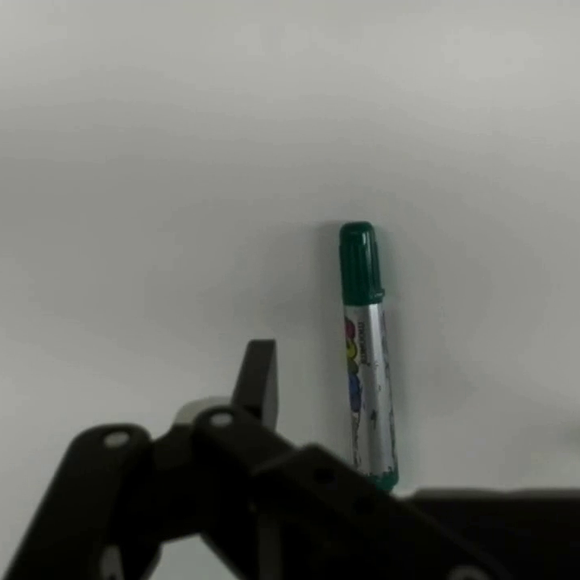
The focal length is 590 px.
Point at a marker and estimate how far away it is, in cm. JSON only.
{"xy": [373, 424], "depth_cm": 25.4}
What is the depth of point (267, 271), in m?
0.259
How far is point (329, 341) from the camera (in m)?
0.265
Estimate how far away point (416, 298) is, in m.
0.261
